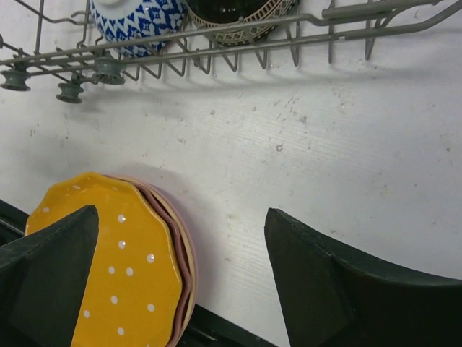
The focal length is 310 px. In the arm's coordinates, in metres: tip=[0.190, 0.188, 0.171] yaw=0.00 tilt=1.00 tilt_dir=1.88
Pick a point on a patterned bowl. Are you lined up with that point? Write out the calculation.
Patterned bowl: pixel (128, 19)
Going straight down, the gripper lands at: (257, 202)
Offset right in the picture ≈ -0.117 m
Offset up in the picture ≈ 0.183 m
Picture right, in the arm's axes = (cos(yaw), sin(yaw)) = (cos(0.00), sin(0.00)) = (1.000, 0.000)
Picture up, in the arm's axes = (-sin(yaw), cos(yaw)) = (0.000, 1.000)
Move = offset right · picture right + offset up · picture up = -0.117 · (1.000, 0.000) + 0.183 · (0.000, 1.000) = (-0.117, 0.183) m
Target = tip + move = (0.190, 0.188) + (-0.117, 0.183) = (0.073, 0.371) m
Distance to move = √((-0.117)² + 0.183²) = 0.217 m
Lined up (within 0.02 m)? 0.217 ≥ 0.02, so no
